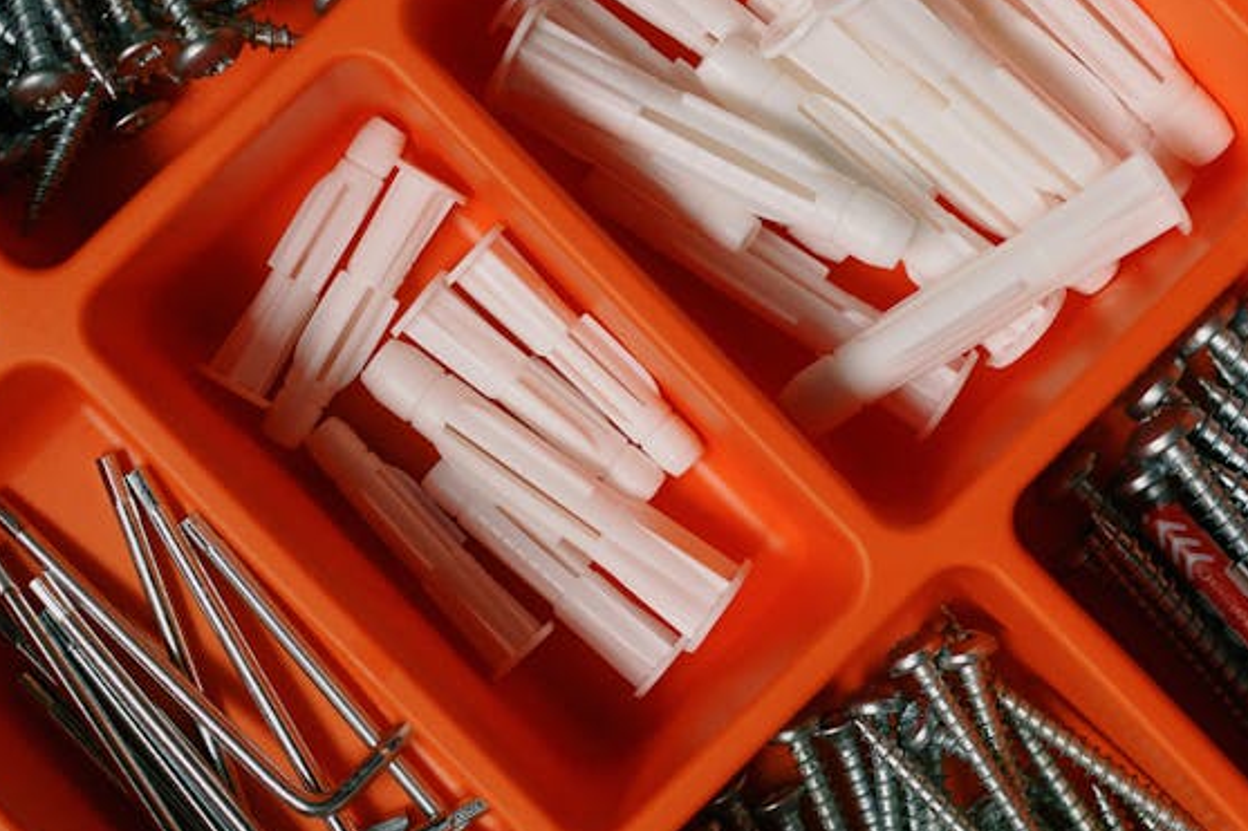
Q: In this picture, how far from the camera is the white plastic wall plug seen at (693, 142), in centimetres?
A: The camera is 25.1 cm from the white plastic wall plug seen at (693, 142).
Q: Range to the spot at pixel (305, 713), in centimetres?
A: It's roughly 26.1 cm from the lens.
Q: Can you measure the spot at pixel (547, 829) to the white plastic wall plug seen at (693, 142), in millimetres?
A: Roughly 65 mm in a straight line.
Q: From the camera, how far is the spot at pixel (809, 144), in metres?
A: Estimated at 0.253 m.
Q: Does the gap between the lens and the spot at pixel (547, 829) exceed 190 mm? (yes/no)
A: yes
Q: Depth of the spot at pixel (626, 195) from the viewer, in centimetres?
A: About 25.7 cm from the camera.
